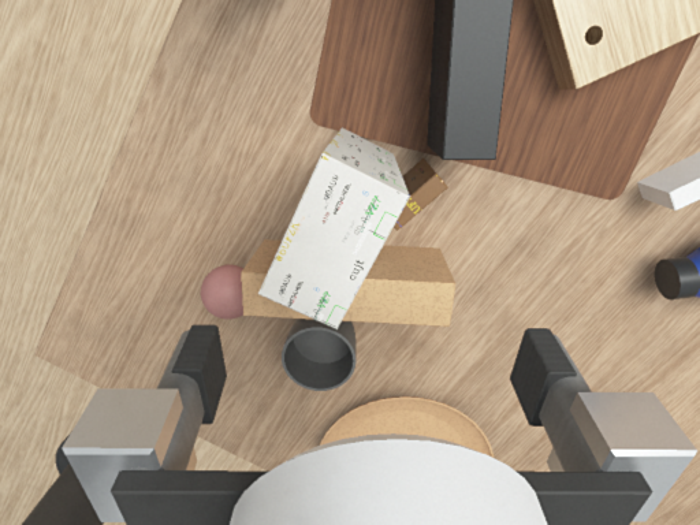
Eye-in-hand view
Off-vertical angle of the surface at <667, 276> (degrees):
0
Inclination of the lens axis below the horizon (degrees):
69
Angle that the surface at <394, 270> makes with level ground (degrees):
90
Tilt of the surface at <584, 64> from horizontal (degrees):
0
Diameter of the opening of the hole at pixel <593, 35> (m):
0.011
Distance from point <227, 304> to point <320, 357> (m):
0.101
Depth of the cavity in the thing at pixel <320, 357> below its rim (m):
0.034
